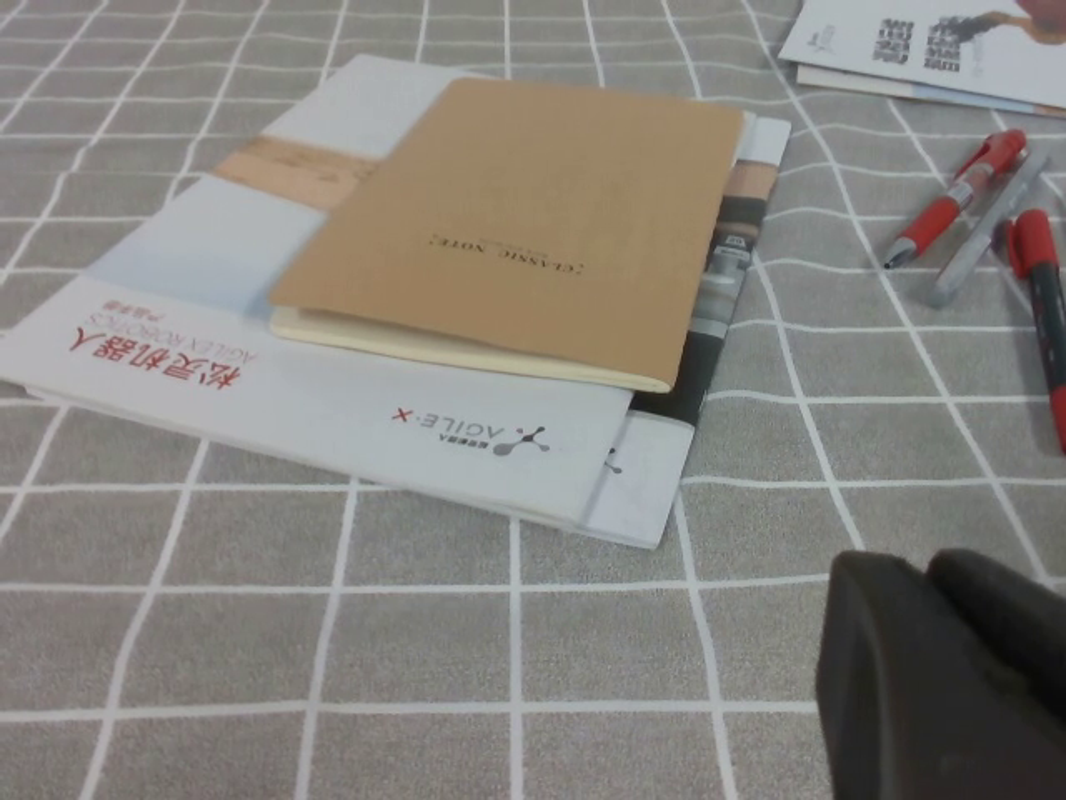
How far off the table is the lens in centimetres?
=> about 21.9 cm
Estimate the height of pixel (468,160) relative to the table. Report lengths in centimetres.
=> about 1.5 cm
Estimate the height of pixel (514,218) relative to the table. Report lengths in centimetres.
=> about 1.5 cm
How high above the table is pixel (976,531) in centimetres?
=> about 0.0 cm
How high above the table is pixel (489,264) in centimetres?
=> about 1.5 cm
